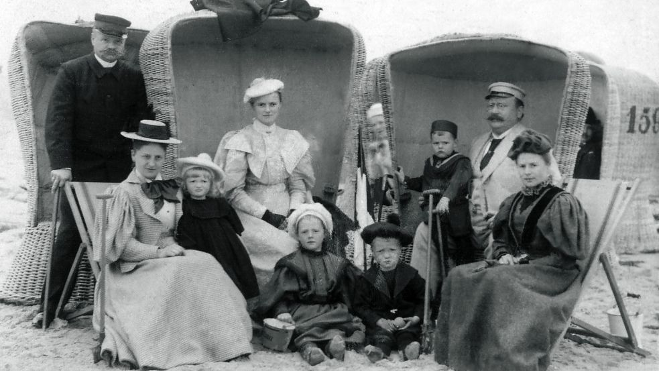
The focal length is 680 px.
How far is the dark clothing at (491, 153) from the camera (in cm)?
482.0
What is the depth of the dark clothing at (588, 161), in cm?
697.7
